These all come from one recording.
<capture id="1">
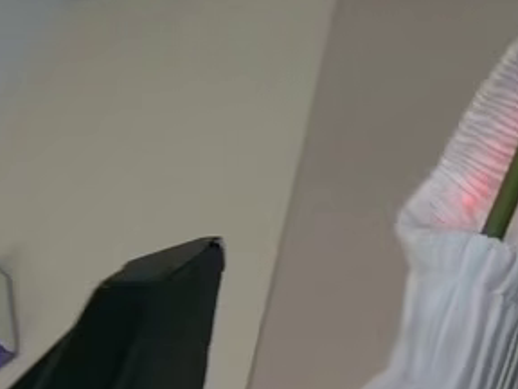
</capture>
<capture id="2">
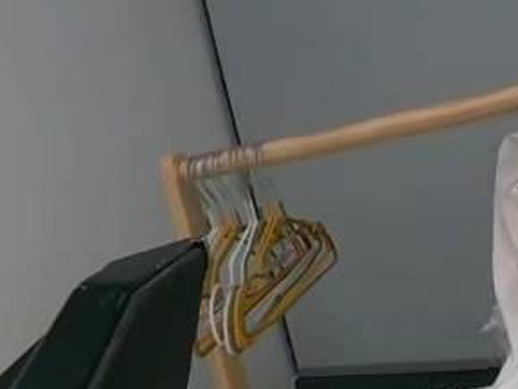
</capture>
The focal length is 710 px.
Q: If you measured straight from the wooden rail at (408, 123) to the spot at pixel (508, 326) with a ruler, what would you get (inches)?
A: 8.8 inches
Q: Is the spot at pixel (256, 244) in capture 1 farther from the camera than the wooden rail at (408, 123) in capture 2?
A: No
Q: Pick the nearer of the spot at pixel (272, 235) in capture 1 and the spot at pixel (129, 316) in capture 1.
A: The spot at pixel (129, 316) in capture 1
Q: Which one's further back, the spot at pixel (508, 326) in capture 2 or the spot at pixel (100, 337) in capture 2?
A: The spot at pixel (508, 326) in capture 2
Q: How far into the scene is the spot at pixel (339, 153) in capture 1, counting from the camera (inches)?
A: 18.2 inches
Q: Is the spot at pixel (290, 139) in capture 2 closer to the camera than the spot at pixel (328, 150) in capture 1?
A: No
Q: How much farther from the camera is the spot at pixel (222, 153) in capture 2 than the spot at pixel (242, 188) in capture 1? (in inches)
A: 12.3 inches
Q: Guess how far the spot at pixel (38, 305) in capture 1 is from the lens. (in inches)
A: 19.9 inches
